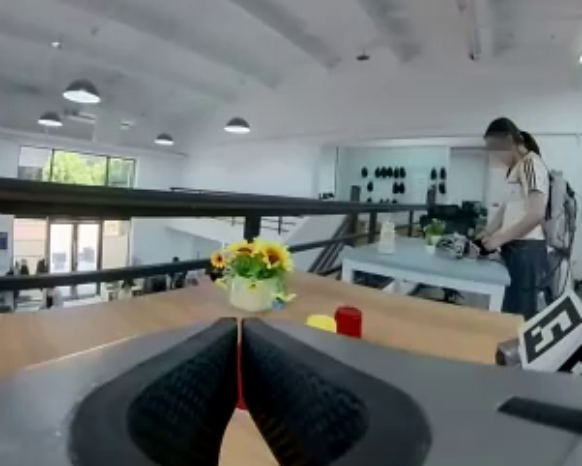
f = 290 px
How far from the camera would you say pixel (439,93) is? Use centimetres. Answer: 444.9
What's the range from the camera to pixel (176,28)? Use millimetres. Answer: 3701
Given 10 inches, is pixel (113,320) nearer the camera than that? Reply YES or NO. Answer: NO
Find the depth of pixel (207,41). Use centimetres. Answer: 421.4
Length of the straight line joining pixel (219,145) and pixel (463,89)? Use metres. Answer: 4.941
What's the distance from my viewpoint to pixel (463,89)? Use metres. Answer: 4.263
